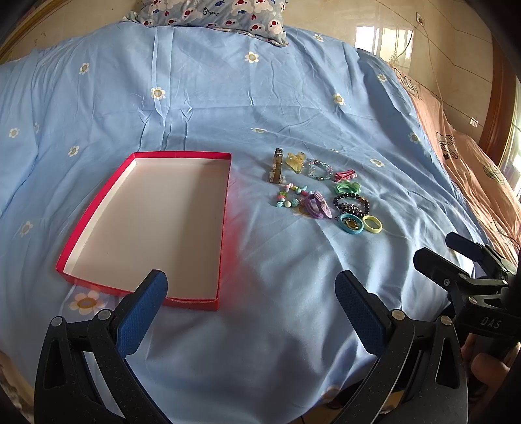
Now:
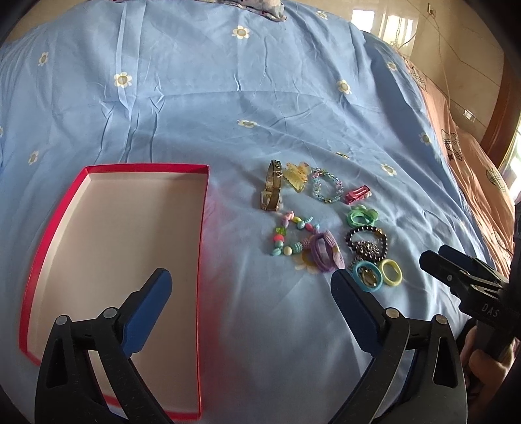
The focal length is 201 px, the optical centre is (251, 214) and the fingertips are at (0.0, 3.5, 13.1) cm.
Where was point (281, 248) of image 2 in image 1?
[283, 202]
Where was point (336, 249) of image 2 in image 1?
[324, 203]
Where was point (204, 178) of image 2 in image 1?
[227, 163]
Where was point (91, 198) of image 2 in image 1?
[136, 176]
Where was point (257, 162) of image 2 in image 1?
[266, 154]
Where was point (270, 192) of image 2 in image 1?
[274, 169]
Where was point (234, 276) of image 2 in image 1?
[249, 216]
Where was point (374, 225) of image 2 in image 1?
[357, 194]
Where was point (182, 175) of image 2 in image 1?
[211, 161]
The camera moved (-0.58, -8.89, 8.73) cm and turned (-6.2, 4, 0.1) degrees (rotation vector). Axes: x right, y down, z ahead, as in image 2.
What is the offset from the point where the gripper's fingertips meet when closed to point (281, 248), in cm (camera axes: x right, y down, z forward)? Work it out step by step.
Same point in image 1: (283, 202)
Lens distortion: small
With the camera's turn undone = (283, 202) rotated by (6.2, -4, -0.1) degrees = (269, 180)
Disparity in y = 180 − 248 = -68 px
Pixels from centre = 180 − 214 = -34 px
Depth = (focal length × move down − pixels from centre × move ahead) / disparity = (201 × (-8.89) − (-34) × 8.73) / (-68) = (-1786.89 − (-296.82)) / (-68) = -1490.07 / (-68) = 21.9 cm
Right of the camera ≈ 3.4 cm
Down from the camera ≈ 3.8 cm
Offset = (right, down, depth) − fingertips = (3.4, 3.8, 21.9) − (0.0, 3.5, 13.1) = (3.4, 0.3, 8.8) cm
Would closing now pinch that exact spot? no
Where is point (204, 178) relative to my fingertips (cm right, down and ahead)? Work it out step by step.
Same point in image 1: (227, 163)
Lens distortion: small
With the camera's turn undone = (227, 163) rotated by (6.2, -4, -0.1) degrees = (211, 138)
Disparity in y = 138 − 178 = -40 px
Pixels from centre = 138 − 214 = -76 px
Depth = (focal length × move down − pixels from centre × move ahead) / disparity = (201 × (-8.89) − (-76) × 8.73) / (-40) = (-1786.89 − (-663.48)) / (-40) = -1123.41 / (-40) = 28.1 cm
Right of the camera ≈ -6.9 cm
Down from the camera ≈ -5.2 cm
Offset = (right, down, depth) − fingertips = (-6.9, -5.2, 28.1) − (0.0, 3.5, 13.1) = (-6.9, -8.7, 15.0) cm
Would closing now pinch that exact spot? no
